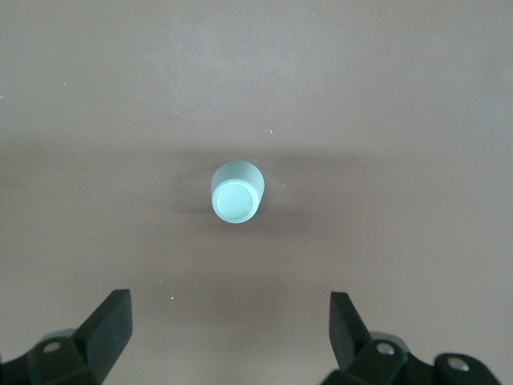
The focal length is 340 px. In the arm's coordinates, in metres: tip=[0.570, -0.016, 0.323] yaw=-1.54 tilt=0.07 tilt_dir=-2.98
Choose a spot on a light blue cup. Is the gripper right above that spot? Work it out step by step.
Light blue cup: pixel (238, 182)
Spot straight below the gripper: (243, 190)
Gap right in the picture ≈ -0.007 m
Gap up in the picture ≈ 0.009 m
Picture right, in the arm's axes = (cos(yaw), sin(yaw)) = (cos(-1.54), sin(-1.54)) = (0.031, -1.000)
Picture up, in the arm's axes = (-sin(yaw), cos(yaw)) = (1.000, 0.031)
Move = gap right × picture right + gap up × picture up = -0.007 × (0.031, -1.000) + 0.009 × (1.000, 0.031) = (0.009, 0.007) m
New position = tip + move = (0.570, -0.016) + (0.009, 0.007) = (0.579, -0.009) m
Length of the move = √(0.009² + 0.007²) = 0.011 m
Lined up (within 0.02 m)? 0.011 < 0.02, so yes
